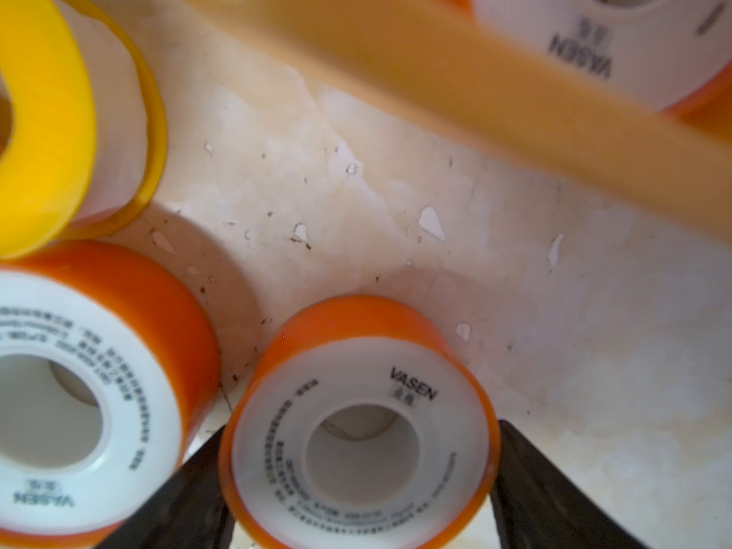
If the image were mistakenly rotated a full 360 degrees, which side of centre would the yellow spool at <9, 195> land on, right or left? left
If the picture loses rows of pixels from its top, does the yellow spool at <9, 195> outlast the white-faced orange spool at <49, 465>? no
To grab the white-faced orange spool at <49, 465>, should the operator jog the gripper to the right or left, as seen in the camera image? left
Would lifting the yellow spool at <9, 195> straight up in the picture leave it on the left side of the image? yes
